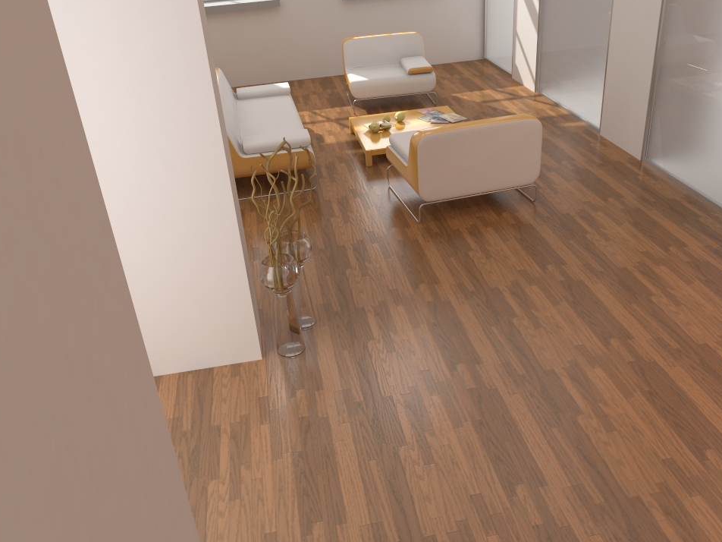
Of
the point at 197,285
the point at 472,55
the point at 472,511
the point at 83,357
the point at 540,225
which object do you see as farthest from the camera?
the point at 472,55

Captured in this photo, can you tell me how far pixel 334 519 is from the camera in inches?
102

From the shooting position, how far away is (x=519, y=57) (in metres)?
7.70

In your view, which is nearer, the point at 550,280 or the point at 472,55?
the point at 550,280

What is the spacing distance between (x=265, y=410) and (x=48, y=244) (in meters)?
2.65

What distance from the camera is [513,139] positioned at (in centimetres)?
458

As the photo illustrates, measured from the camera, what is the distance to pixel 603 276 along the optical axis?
3957 mm

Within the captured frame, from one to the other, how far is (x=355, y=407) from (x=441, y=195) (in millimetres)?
1997

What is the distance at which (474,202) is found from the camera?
5.00 m

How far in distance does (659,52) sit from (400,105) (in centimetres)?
297

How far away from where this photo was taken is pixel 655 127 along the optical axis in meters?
5.22

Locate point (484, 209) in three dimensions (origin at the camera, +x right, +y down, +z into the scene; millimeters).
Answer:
(903, -450, 4885)

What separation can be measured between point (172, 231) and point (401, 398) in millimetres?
1312

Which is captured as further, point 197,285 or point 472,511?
point 197,285

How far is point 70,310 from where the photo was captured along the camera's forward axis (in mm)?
634

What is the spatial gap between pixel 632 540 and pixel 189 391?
2.06 m

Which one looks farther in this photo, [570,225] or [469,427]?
[570,225]

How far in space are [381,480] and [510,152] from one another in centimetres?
270

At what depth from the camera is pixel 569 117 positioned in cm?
657

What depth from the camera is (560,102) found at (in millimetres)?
6829

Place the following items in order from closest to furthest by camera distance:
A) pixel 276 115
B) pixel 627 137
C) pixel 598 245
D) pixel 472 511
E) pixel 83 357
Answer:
pixel 83 357
pixel 472 511
pixel 598 245
pixel 627 137
pixel 276 115

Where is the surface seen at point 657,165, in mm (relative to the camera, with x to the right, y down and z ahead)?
(2334, -832, 5262)

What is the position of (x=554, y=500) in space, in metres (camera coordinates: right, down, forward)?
(0.74, 0.88, 2.58)
